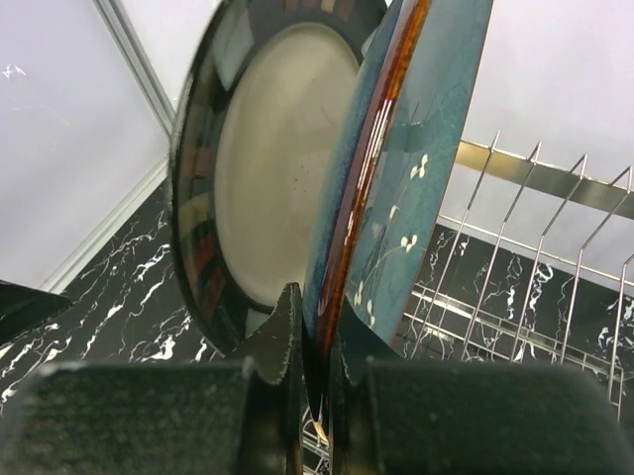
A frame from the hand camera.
What is the distance between the camera and the point at <345, 233> in centimetres? Use a full sentence. -> In camera coordinates, the point at <345, 233> has a depth of 8.8 cm.
What is the distance between the camera and the point at <68, 326> in centimetres? Use a full sentence. -> In camera coordinates, the point at <68, 326> has a depth of 64.3 cm.
What is the distance between the camera and the point at <141, 68> in centimetres? Use a full sentence. -> In camera coordinates, the point at <141, 68> has a depth of 72.5 cm.
What is the distance between the camera and the point at <273, 68> in centimetres? Use a full sentence. -> In camera coordinates, the point at <273, 68> has a depth of 17.0 cm.
